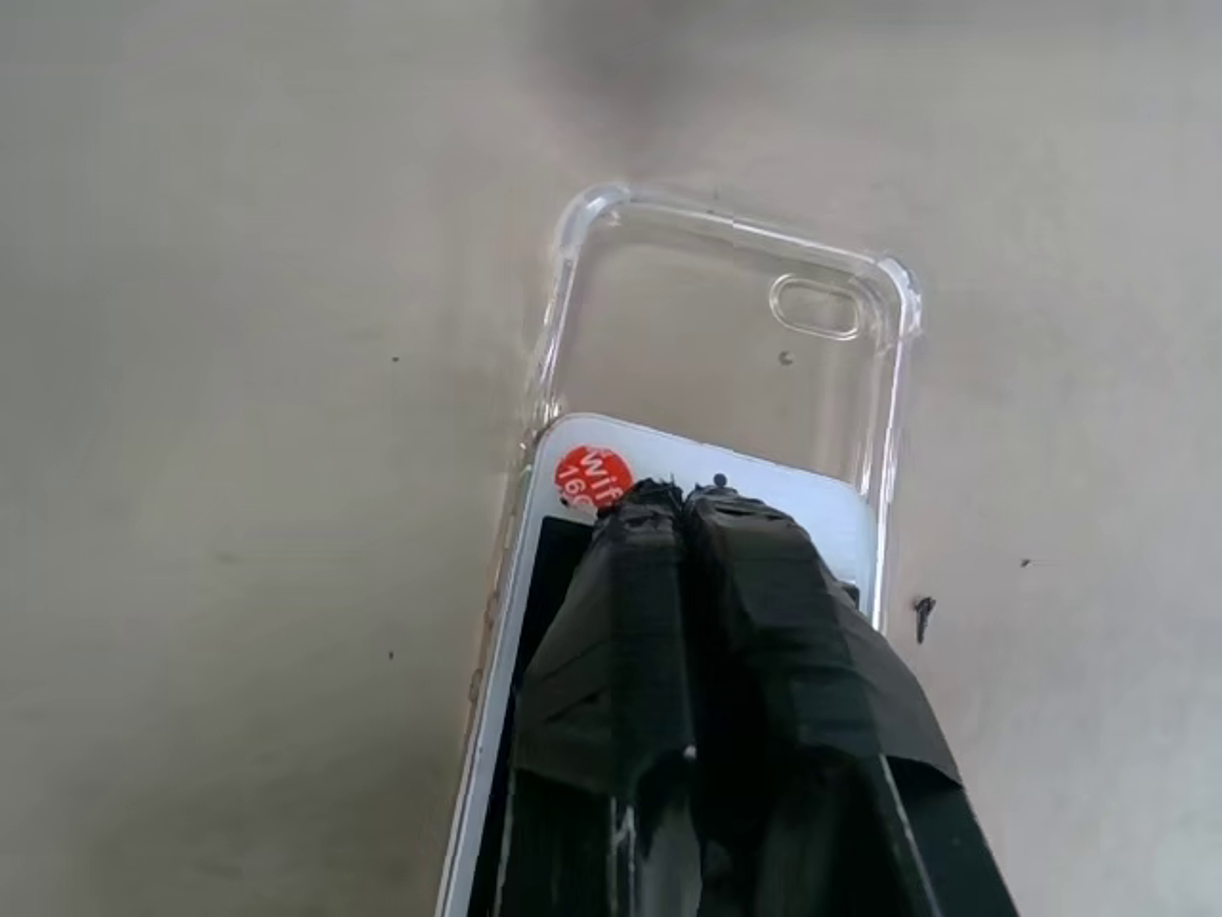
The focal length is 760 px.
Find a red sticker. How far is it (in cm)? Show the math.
Position in the image: (592, 476)
Opposite edges: (554, 477), (631, 477)
Size in pixels = 631 - 554 = 77 px
Physical size ≈ 1.1 cm
Depth = focal length · physical size / size in pixels = 760 · 1.1 / 77 = 10.9 cm
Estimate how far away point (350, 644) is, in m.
0.106
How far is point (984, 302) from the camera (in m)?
0.127
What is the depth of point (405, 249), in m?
0.116
